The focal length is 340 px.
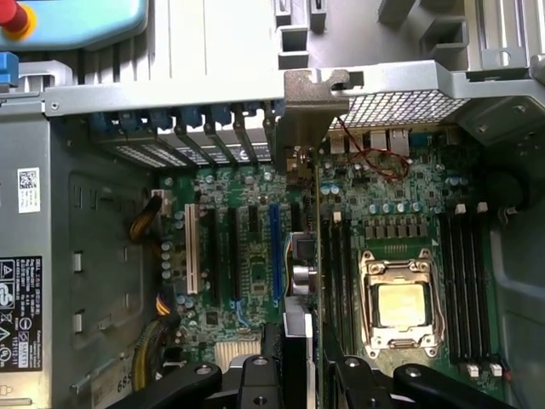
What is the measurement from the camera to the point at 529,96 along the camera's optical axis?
0.195 m

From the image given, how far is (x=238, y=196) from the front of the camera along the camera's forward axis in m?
0.335

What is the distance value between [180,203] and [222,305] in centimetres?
11.0

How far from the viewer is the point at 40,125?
0.632 ft

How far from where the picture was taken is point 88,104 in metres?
0.189

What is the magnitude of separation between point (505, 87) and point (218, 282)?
0.273 meters

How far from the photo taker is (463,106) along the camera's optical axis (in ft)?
0.833

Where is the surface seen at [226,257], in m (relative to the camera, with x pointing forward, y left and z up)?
(0.330, 0.044, -0.048)

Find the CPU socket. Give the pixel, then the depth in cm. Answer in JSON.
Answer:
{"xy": [399, 302], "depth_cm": 31.4}

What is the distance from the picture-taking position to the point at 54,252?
19.1 cm

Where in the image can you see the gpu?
(298,281)

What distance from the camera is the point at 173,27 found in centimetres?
37.0

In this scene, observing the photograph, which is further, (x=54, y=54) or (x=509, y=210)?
(x=54, y=54)

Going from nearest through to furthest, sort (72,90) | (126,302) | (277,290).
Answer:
(72,90), (126,302), (277,290)

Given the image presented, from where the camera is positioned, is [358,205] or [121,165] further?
[358,205]

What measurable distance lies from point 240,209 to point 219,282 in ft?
0.245

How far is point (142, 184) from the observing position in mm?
318

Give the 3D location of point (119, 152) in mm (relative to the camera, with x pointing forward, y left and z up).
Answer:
(261, 119, 43)

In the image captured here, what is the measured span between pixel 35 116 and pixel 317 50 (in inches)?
10.73
